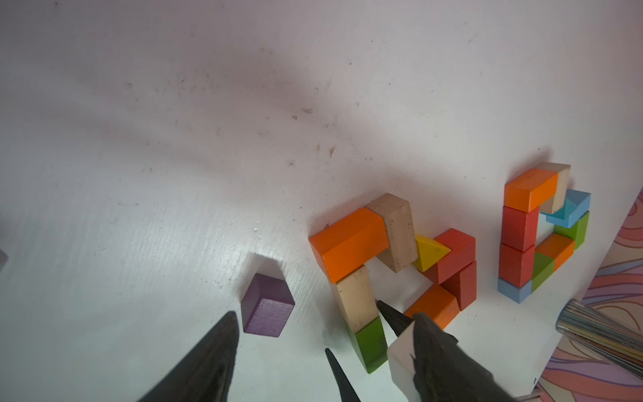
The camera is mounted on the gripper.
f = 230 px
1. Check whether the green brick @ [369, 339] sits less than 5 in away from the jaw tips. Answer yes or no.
no
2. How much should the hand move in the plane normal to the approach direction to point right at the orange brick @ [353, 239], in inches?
1.0 right, then 0.8 down
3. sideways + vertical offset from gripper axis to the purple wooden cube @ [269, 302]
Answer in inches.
1.5 left, then 1.9 down
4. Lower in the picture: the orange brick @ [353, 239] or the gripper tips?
the gripper tips
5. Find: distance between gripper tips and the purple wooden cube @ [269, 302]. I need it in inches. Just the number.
3.1
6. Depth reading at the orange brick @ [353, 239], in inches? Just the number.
7.0
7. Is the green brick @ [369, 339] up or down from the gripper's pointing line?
down
